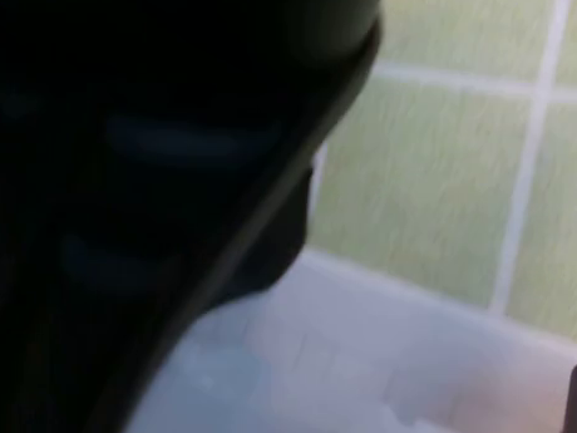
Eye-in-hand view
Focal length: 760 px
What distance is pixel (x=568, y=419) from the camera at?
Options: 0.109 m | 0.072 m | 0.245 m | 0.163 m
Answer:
0.109 m
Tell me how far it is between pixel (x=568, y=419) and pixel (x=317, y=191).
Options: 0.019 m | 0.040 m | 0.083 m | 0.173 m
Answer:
0.083 m
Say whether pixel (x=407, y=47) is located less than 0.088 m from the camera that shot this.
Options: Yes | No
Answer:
No
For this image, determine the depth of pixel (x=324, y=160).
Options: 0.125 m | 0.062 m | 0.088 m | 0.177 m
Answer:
0.177 m
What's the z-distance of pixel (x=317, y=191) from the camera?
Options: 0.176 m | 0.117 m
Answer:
0.176 m
